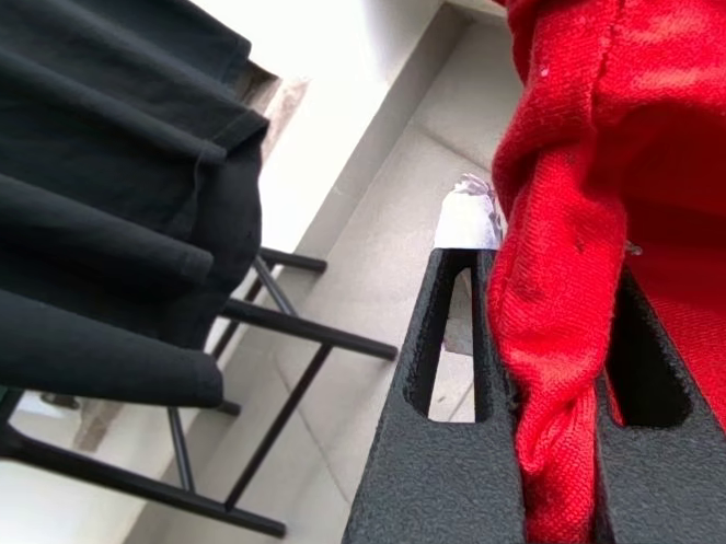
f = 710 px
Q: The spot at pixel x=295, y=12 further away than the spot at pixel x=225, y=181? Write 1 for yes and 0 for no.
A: 1
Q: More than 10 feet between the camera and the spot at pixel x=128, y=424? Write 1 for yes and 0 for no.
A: 0
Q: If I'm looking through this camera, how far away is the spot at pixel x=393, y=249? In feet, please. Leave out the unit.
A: 4.7
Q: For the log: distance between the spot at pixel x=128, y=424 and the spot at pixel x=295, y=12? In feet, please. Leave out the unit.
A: 3.1
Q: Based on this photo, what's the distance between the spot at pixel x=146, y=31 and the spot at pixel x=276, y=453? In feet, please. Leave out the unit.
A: 3.2
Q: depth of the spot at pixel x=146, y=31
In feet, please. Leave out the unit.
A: 2.6
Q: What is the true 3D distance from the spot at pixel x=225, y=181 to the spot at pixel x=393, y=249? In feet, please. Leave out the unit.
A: 2.5
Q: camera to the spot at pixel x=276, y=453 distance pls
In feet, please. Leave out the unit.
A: 5.0
